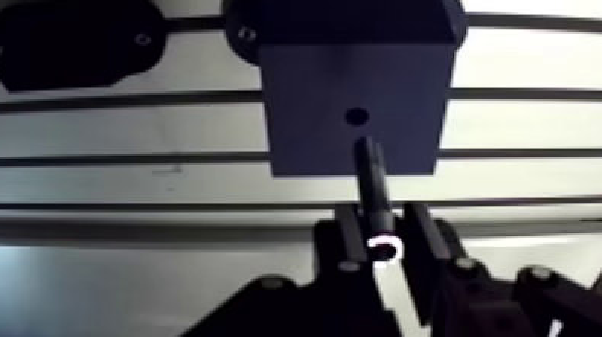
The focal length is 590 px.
3D dist the spot at pixel <267, 99> to the spot at pixel <308, 95>:
1.6 centimetres
farther target (the dark blue cube-shaped block at <336, 41>, the slotted aluminium table at <16, 203>):
the slotted aluminium table
nearer of the spot at pixel <12, 252> and the black oblong plastic fixture at <75, 40>:
the black oblong plastic fixture at <75, 40>
closest to lens, the spot at pixel <101, 133> or the spot at pixel <308, 95>:
the spot at pixel <308, 95>
viewer distance to the spot at pixel <267, 99>:
23.1 centimetres
the spot at pixel <288, 20> vs the spot at pixel <575, 25> farther:
the spot at pixel <575, 25>
camera depth of the spot at pixel <226, 256>:
42.4 centimetres
